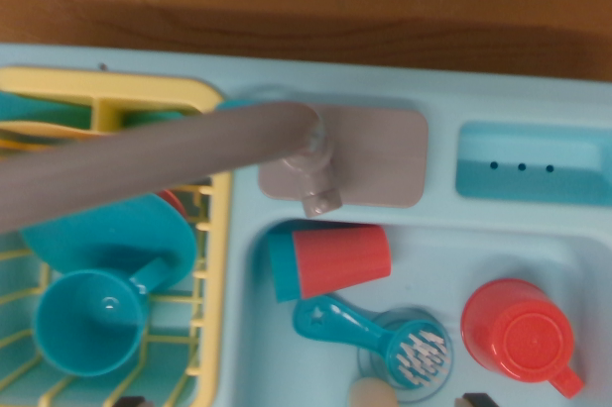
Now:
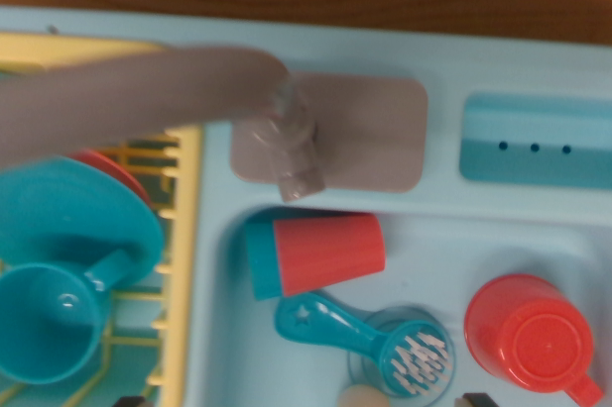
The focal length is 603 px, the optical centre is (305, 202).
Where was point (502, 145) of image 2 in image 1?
[493, 164]
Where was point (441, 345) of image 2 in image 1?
[441, 341]
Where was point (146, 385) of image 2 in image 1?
[184, 376]
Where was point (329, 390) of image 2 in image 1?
[341, 383]
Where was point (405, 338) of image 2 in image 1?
[408, 335]
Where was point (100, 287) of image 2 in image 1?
[143, 291]
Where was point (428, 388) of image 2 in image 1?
[430, 380]
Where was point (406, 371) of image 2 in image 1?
[409, 365]
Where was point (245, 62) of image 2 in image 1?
[290, 114]
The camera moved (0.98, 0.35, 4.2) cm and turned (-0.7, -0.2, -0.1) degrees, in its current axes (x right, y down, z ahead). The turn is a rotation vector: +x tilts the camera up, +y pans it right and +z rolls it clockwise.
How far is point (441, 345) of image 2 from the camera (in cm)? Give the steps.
Match in image 1: (441, 341)
Lens distortion: small
With the camera's turn undone = (441, 341) rotated by (0.7, 0.2, 0.1) degrees = (443, 334)
Parallax in y = 334 - 345 = -11 px
Pixels from centre = 334 - 202 = 132 px
Depth = (focal length * move down - pixels from centre * move ahead) / parallax = (603 * 0.35 - 132 * 4.2) / (-11) = (211.05 - 554.4) / (-11) = -343.35 / (-11) = 31.2 cm
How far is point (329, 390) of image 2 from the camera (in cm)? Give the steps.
Match in image 1: (341, 383)
Lens distortion: small
With the camera's turn undone = (341, 383) rotated by (0.7, 0.2, 0.1) degrees = (343, 375)
Parallax in y = 375 - 390 = -15 px
Pixels from centre = 375 - 202 = 173 px
Depth = (focal length * move down - pixels from centre * move ahead) / parallax = (603 * 0.35 - 173 * 4.2) / (-15) = (211.05 - 726.6) / (-15) = -515.55 / (-15) = 34.4 cm
